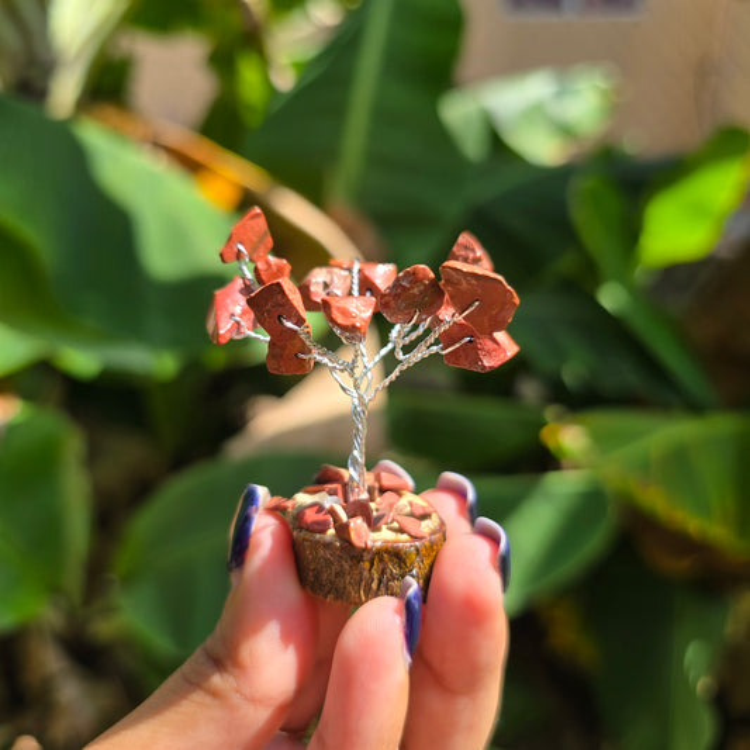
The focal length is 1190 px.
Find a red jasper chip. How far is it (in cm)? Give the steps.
Pixel: (483, 291)
Opposite edges: (443, 263), (510, 321)
Apparent size = √((510 − 443)² + (321 − 263)²) = 89 px
Actual size ≈ 1.4 cm
Distance from the camera = focal length × actual size / apparent size = 1190 × 1.4 / 89 = 18.7 cm
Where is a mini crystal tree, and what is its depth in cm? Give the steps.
Pixel: (425, 322)
Opposite edges: (358, 261), (366, 598)
Apparent size = √((366 − 358)² + (598 − 261)²) = 337 px
Actual size ≈ 5.6 cm
Distance from the camera = focal length × actual size / apparent size = 1190 × 5.6 / 337 = 19.8 cm
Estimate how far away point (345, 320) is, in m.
0.187
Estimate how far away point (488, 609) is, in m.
0.190
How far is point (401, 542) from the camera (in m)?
0.195
